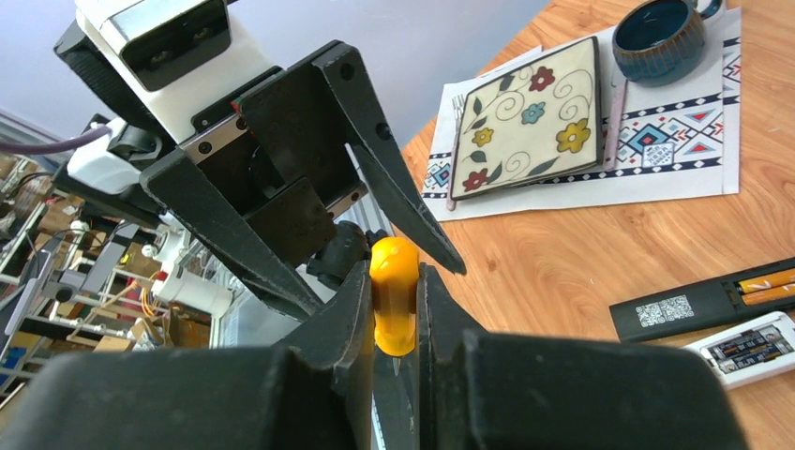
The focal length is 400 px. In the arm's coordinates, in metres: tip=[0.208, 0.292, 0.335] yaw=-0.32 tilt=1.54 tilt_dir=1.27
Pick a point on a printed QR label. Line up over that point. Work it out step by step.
Printed QR label: at (669, 309)
Where the gripper would land: (636, 418)
Gap right in the picture ≈ 0.061 m
Gap up in the picture ≈ 0.075 m
Picture right, in the arm's axes = (cos(yaw), sin(yaw)) = (cos(-0.32), sin(-0.32)) = (0.949, -0.315)
Picture up, in the arm's axes = (-sin(yaw), cos(yaw)) = (0.315, 0.949)
Move = gap right × picture right + gap up × picture up = 0.061 × (0.949, -0.315) + 0.075 × (0.315, 0.949) = (0.082, 0.052) m
New position = tip + move = (0.208, 0.292) + (0.082, 0.052) = (0.290, 0.344) m
Distance to move = √(0.082² + 0.052²) = 0.097 m
Lined up already (within 0.02 m)? 0.097 ≥ 0.02, so no
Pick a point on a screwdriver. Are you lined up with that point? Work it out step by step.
Screwdriver: at (396, 253)
Where the gripper would land: (636, 418)
Gap right in the picture ≈ 0.023 m, after correcting for the viewing angle (in raw pixels, the point is left of the landing spot)
Gap up in the picture ≈ -0.010 m, after correcting for the viewing angle (in raw pixels, the point is above the landing spot)
Picture right, in the arm's axes = (cos(yaw), sin(yaw)) = (cos(-0.32), sin(-0.32)) = (0.949, -0.315)
Picture up, in the arm's axes = (-sin(yaw), cos(yaw)) = (0.315, 0.949)
Move = gap right × picture right + gap up × picture up = 0.023 × (0.949, -0.315) + (-0.010) × (0.315, 0.949) = (0.019, -0.017) m
New position = tip + move = (0.208, 0.292) + (0.019, -0.017) = (0.227, 0.275) m
Distance to move = √(0.019² + (-0.017)²) = 0.025 m
Lined up (within 0.02 m)? 0.025 ≥ 0.02, so no
